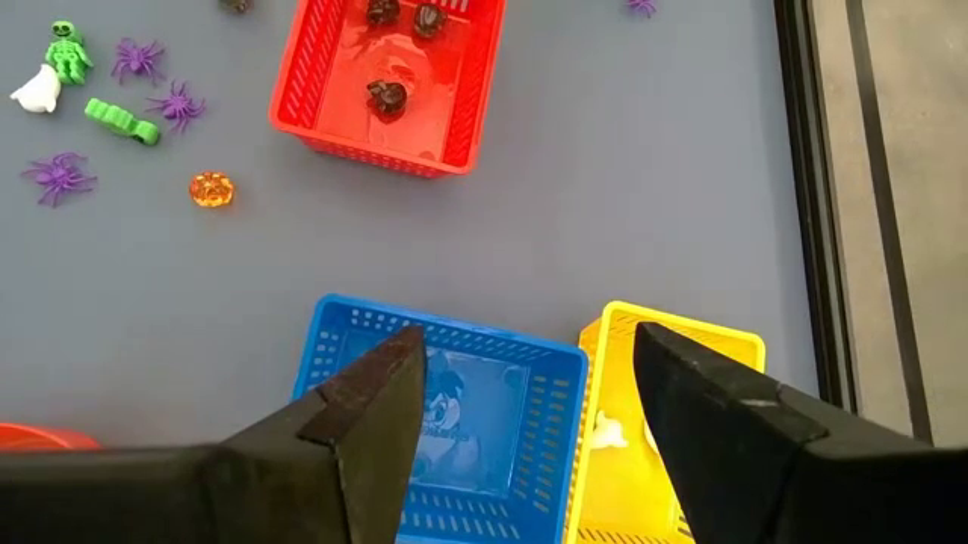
State the lateral offset of the blue basket located at (439, 327) with respect to the gripper tips. Use cm. Roughly is fine.
Answer: Left 3cm
Along the tool's pointing axis, how far past the tip is the blue basket located at (439, 327) (cm)? Roughly is fine.
Answer: 14cm
